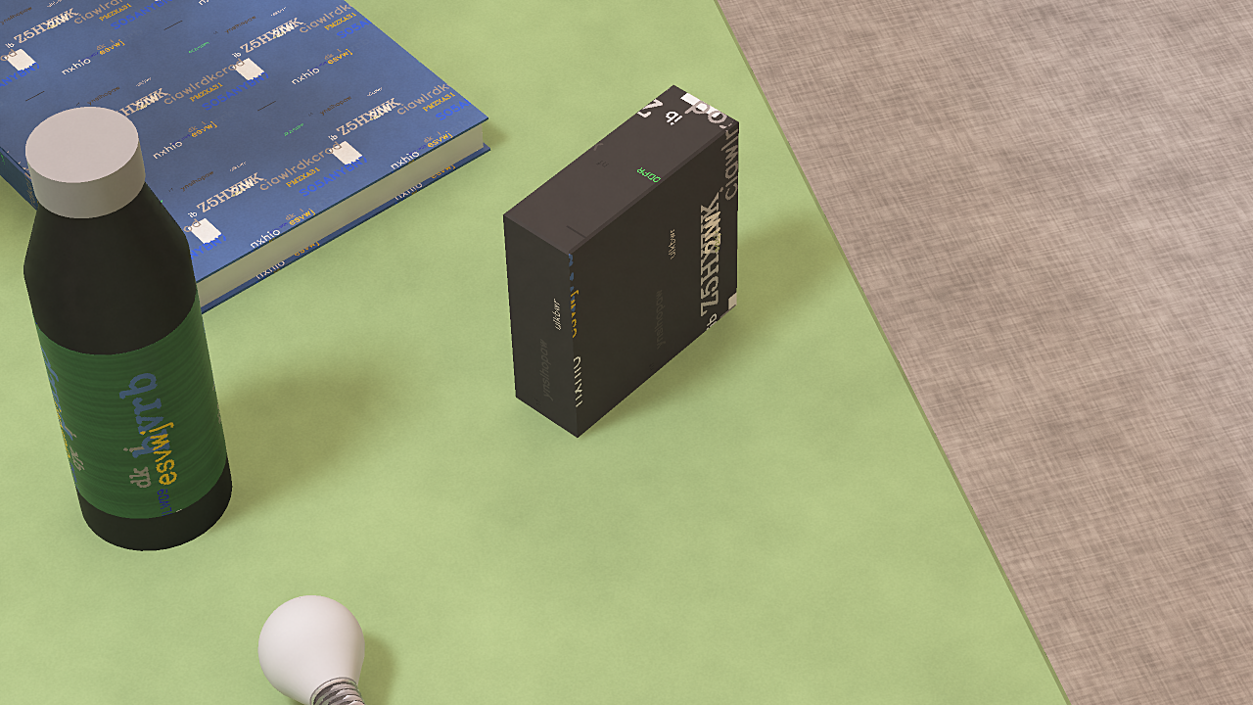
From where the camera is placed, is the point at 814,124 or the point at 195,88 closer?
the point at 195,88

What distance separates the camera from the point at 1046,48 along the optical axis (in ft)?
6.93

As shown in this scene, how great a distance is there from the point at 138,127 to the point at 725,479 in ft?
0.80

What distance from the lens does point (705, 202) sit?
0.86 metres

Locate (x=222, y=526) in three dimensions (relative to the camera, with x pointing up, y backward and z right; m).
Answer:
(-0.052, -0.848, -0.121)

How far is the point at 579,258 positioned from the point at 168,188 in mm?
178

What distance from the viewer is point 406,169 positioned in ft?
3.08

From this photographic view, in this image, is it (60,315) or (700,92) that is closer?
(60,315)

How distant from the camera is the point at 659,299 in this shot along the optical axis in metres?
0.86

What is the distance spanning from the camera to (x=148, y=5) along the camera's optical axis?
0.99 metres

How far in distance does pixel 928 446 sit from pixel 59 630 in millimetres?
265

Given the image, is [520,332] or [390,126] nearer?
[520,332]

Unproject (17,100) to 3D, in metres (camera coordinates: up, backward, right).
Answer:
(0.085, -0.960, -0.206)

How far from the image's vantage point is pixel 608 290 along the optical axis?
2.751ft

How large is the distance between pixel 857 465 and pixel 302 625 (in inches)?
7.13

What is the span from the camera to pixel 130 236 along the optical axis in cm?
76.3

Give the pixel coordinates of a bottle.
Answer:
(122, 337)

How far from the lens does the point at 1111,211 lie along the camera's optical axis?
1.99m
